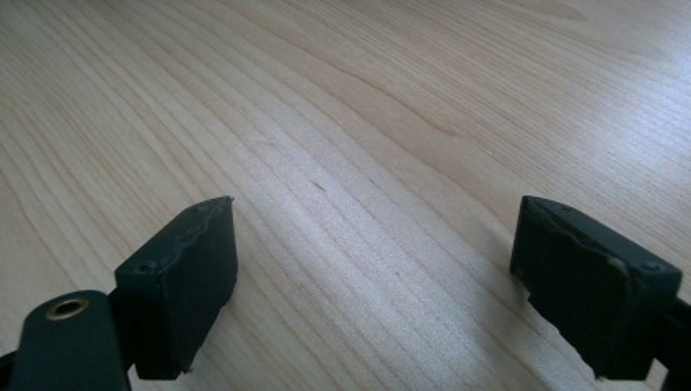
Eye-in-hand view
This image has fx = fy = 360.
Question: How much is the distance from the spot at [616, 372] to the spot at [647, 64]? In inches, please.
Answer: approx 5.4 in

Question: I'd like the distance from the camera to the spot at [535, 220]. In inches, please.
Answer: The camera is 3.1 in from the spot at [535, 220].

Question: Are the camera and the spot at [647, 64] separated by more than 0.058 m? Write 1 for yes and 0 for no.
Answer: 1

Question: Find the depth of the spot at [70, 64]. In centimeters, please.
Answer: 14.5 cm from the camera.

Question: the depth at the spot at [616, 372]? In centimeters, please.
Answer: I'd estimate 6.4 cm.

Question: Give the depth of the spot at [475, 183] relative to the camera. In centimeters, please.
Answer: 11.6 cm from the camera.

